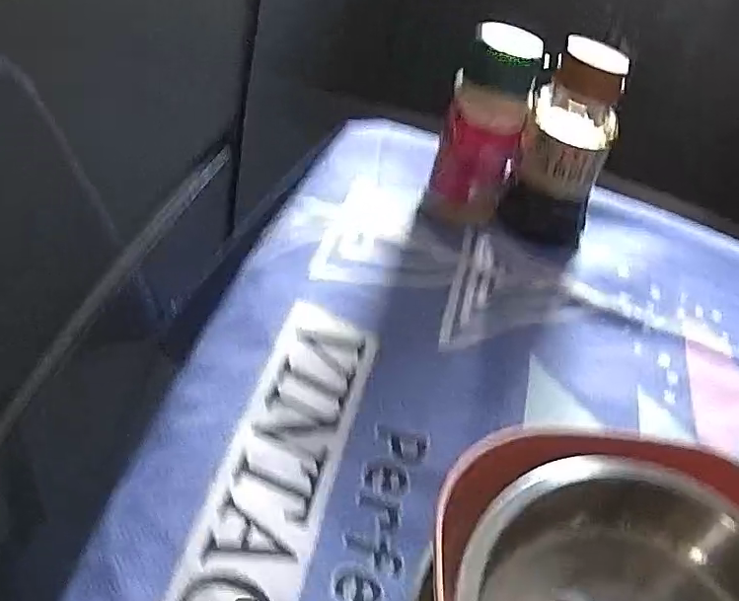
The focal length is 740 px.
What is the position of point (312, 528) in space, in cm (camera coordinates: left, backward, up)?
(1.8, -21.9, -6.9)

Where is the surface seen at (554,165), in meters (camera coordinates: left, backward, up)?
(-0.089, -0.356, 0.069)

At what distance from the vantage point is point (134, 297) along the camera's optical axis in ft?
1.668

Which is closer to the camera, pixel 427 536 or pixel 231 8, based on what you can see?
pixel 427 536

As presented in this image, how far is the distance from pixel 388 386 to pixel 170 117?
1.006ft

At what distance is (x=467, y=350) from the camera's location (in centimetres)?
29.8

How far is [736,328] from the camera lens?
359mm

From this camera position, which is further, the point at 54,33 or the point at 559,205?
the point at 559,205

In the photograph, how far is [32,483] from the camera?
40.3 cm

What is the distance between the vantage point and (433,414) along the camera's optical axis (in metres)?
0.268

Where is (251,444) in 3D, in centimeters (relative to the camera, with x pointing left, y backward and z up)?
(3.8, -23.4, -4.6)

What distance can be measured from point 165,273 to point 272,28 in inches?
9.57

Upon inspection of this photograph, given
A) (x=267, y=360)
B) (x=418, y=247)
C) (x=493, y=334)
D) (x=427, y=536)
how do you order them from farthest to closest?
(x=418, y=247), (x=493, y=334), (x=267, y=360), (x=427, y=536)

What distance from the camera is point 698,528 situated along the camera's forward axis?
0.189 m

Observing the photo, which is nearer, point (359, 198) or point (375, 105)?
point (359, 198)

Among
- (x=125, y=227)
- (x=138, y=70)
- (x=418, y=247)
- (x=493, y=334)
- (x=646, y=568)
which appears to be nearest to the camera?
(x=646, y=568)

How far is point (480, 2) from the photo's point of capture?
128.7 centimetres

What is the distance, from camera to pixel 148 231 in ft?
1.692

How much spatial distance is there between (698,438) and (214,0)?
1.369ft

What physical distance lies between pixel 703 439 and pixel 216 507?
0.663 feet

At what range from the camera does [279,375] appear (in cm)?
25.9

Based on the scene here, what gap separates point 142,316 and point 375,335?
0.295m

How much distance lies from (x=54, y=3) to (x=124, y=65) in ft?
0.314
